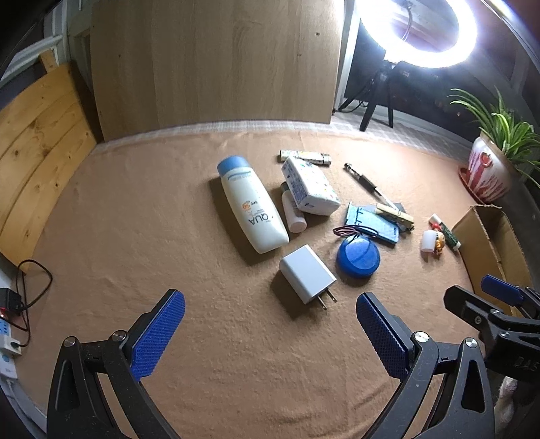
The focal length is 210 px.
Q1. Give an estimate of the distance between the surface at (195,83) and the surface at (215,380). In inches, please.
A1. 18.8 inches

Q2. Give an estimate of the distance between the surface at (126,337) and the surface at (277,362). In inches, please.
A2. 5.5 inches

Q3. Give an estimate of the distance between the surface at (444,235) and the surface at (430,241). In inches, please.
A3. 2.3 inches

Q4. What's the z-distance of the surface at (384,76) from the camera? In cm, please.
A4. 32.6 centimeters

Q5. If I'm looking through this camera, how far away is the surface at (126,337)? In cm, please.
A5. 6.1 centimeters

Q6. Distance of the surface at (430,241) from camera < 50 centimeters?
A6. yes

